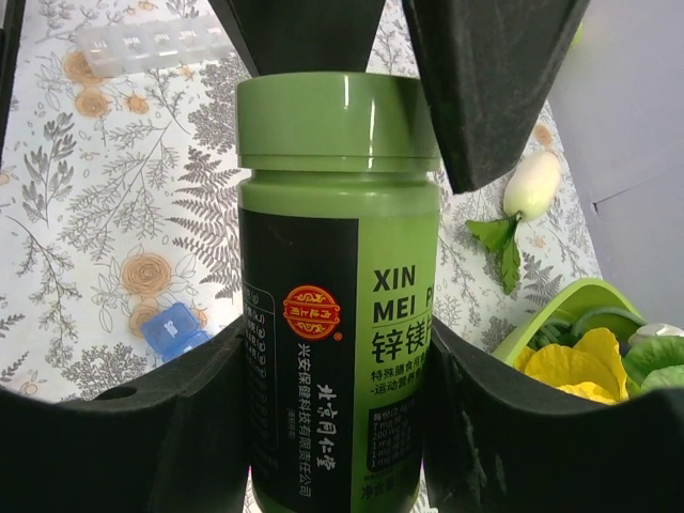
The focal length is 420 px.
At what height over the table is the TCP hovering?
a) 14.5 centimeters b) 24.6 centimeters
b)
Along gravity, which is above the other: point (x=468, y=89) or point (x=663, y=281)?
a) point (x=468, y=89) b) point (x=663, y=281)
a)
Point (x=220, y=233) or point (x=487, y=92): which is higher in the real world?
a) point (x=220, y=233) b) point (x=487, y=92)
b)
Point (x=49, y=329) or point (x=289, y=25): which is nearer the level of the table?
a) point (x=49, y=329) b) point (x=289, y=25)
a)
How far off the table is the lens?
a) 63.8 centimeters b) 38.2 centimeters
b)
